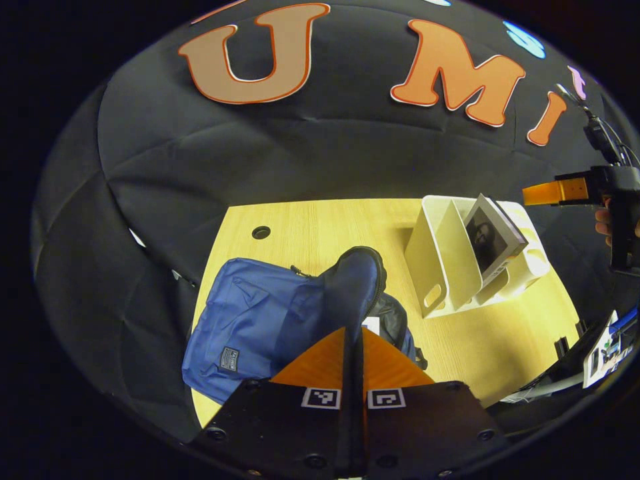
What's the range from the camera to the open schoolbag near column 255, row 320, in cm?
35.2 cm
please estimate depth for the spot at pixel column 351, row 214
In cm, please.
66.9 cm
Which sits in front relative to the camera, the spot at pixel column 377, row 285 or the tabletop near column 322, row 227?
the spot at pixel column 377, row 285
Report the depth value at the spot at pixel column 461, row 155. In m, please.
0.503 m
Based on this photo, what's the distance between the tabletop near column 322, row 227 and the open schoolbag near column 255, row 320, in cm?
37.2 cm
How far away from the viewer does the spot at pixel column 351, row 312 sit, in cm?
14.8 cm
